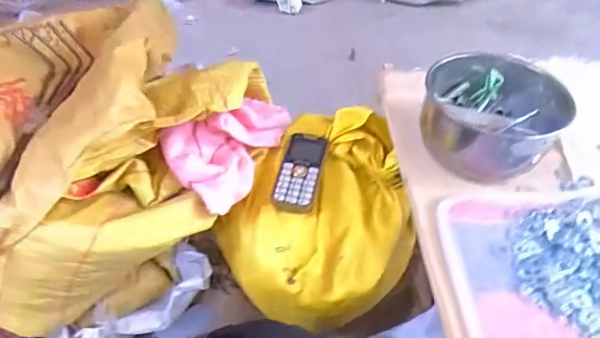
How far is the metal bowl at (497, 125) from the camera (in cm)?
52.8
